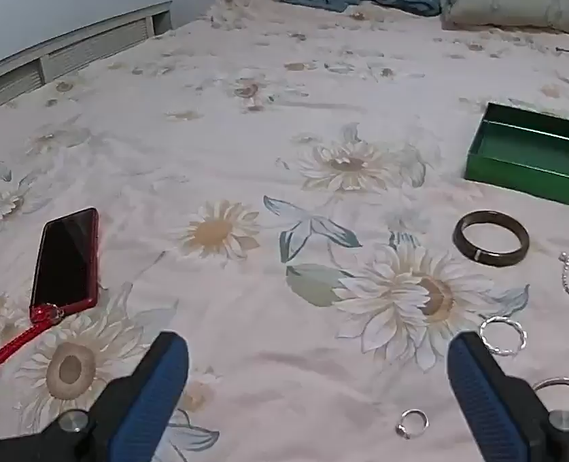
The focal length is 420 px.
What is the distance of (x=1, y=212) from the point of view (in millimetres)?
497

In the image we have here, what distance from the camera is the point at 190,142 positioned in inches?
23.34

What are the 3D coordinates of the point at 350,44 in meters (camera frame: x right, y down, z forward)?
(0.177, -0.521, 1.075)

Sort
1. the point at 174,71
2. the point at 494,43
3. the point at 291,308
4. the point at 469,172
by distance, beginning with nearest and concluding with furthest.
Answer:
1. the point at 291,308
2. the point at 469,172
3. the point at 174,71
4. the point at 494,43

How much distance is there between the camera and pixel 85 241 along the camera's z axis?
1.372 ft

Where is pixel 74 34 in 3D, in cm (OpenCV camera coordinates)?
(-98.1, -88.2, 158.9)

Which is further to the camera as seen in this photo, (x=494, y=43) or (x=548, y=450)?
(x=494, y=43)

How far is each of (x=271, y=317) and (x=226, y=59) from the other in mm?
899

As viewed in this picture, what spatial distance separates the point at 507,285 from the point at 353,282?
0.432 ft

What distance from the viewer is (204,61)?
41.06 inches

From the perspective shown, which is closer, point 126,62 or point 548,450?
point 548,450

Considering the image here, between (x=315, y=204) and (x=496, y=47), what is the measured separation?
1015 mm

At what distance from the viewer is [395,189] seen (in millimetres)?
439

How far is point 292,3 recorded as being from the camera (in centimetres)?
150.5

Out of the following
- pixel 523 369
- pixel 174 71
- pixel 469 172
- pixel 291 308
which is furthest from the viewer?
pixel 174 71

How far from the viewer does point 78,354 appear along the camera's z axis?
0.288 meters

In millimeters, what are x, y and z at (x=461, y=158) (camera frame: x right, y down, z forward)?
(221, -91, 487)

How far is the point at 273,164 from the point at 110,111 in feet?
1.494

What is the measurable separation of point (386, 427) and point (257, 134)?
17.85 inches

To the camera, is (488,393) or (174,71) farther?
(174,71)

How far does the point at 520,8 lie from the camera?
44.05 inches

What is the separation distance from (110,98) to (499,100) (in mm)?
798

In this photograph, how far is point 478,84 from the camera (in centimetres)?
74.8
